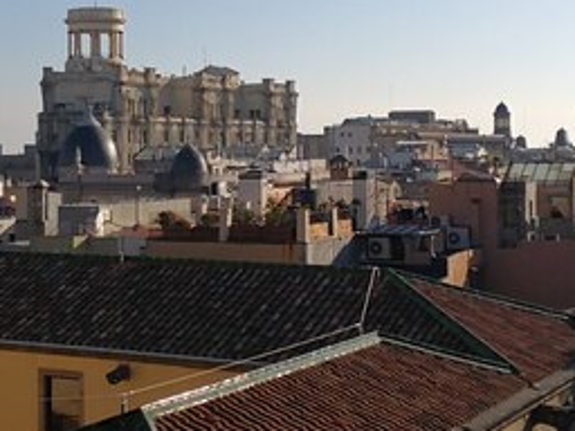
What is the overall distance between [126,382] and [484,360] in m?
5.12

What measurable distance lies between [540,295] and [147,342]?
17.0 metres

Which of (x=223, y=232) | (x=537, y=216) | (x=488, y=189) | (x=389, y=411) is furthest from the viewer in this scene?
(x=537, y=216)

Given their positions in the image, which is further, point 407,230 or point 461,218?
point 461,218

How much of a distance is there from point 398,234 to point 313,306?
48.1ft

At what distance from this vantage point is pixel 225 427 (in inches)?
514

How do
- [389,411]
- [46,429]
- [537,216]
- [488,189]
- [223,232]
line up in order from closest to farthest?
1. [389,411]
2. [46,429]
3. [223,232]
4. [488,189]
5. [537,216]

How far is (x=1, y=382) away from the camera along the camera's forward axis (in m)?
18.8

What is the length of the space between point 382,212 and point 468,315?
39631mm

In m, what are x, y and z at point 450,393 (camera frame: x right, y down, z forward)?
(2.03, 2.24, 16.36)

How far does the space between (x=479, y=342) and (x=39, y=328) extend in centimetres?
658

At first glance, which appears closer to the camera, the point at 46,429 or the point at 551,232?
the point at 46,429

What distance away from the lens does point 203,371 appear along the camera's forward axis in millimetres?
17824

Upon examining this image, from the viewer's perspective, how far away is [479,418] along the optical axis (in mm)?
15832

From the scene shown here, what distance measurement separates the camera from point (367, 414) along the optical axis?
47.9 feet

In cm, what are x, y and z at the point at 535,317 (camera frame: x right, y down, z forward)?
(437, 179, 2304)

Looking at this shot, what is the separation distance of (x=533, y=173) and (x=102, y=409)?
38.6 m

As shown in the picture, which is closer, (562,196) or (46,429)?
(46,429)

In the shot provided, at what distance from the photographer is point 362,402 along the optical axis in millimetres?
14955

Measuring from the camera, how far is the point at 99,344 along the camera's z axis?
18582 millimetres

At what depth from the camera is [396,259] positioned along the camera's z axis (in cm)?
3333

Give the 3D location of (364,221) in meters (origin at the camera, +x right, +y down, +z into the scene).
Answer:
(2.88, 0.19, 47.89)

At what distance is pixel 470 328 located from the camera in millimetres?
19502
